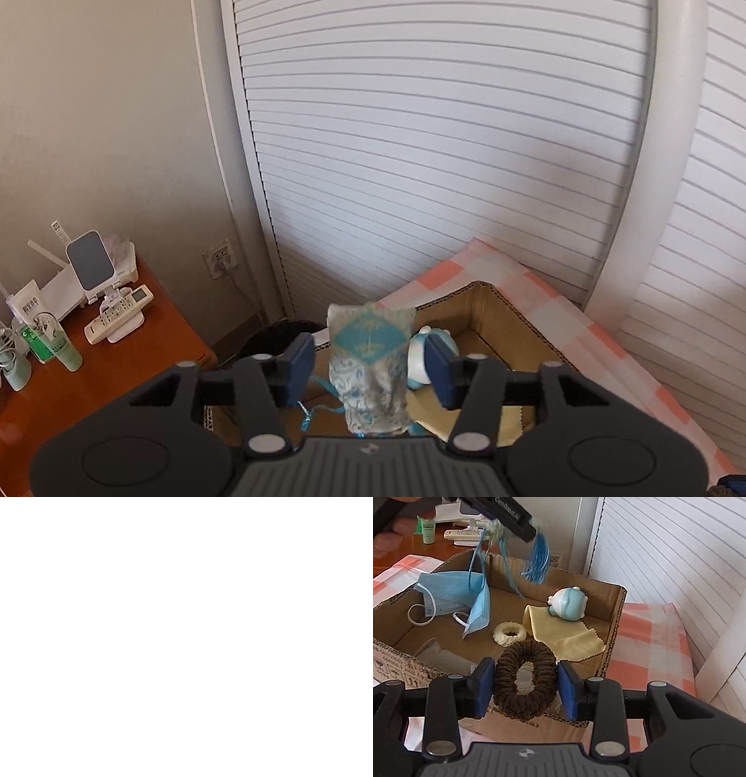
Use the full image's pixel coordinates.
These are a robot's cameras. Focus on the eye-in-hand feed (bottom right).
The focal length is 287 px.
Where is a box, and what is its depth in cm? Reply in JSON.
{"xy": [390, 662], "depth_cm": 25.3}
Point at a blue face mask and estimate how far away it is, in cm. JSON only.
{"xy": [455, 593], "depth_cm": 37.4}
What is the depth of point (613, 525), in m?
0.84
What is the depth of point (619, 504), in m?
0.78
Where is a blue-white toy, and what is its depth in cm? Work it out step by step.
Pixel: (568, 603)
Edge pixels: (548, 603), (586, 603)
Size in the image = 586 − 548 = 38 px
True size ≈ 5.5 cm
Distance from the camera = focal length × true size ÷ size in the image = 287 × 5.5 ÷ 38 = 41.5 cm
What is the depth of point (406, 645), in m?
0.34
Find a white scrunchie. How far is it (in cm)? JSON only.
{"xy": [510, 634], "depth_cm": 37.1}
